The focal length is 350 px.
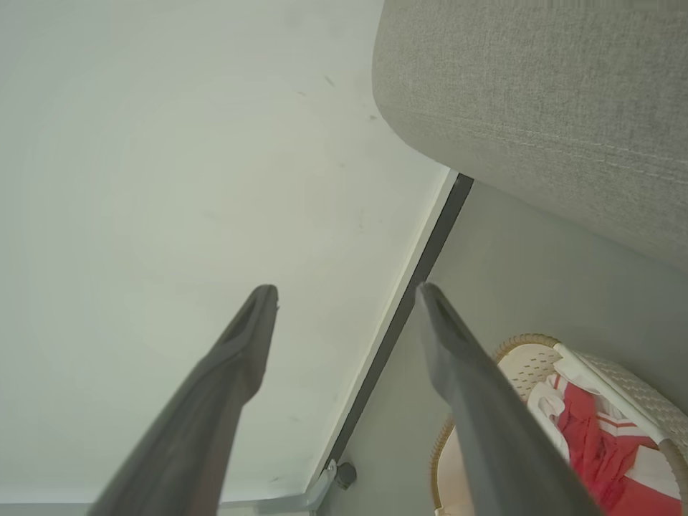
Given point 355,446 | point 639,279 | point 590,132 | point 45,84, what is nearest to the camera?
point 590,132

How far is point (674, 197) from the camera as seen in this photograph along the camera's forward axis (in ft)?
0.468

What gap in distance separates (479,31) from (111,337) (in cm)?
78.8

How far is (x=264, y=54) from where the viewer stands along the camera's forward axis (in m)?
0.548

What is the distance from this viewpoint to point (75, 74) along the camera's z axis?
1.654 ft

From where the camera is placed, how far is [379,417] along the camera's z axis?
2.914ft

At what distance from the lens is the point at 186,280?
685 mm

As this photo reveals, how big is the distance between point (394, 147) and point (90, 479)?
1099 millimetres

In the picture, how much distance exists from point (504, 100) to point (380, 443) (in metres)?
0.860

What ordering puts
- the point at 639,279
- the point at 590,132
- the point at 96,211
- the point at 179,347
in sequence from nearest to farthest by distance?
1. the point at 590,132
2. the point at 639,279
3. the point at 96,211
4. the point at 179,347

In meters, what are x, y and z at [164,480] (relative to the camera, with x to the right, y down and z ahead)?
(-0.031, 0.038, 0.058)

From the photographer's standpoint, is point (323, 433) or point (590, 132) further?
point (323, 433)

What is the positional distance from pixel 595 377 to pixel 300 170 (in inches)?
20.70

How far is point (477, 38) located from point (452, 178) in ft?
1.553

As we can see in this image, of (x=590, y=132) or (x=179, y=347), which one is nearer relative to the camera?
(x=590, y=132)

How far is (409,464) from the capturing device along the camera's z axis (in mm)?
745

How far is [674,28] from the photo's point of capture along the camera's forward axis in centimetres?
12.3

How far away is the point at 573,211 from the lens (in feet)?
0.736

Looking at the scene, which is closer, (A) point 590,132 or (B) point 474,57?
(A) point 590,132

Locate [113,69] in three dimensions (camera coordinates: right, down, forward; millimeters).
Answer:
(-321, -263, 513)

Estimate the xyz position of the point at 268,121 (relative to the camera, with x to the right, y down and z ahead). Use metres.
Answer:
(-0.120, -0.220, 0.590)

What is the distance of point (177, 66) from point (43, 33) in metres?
0.166

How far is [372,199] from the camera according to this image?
2.261ft
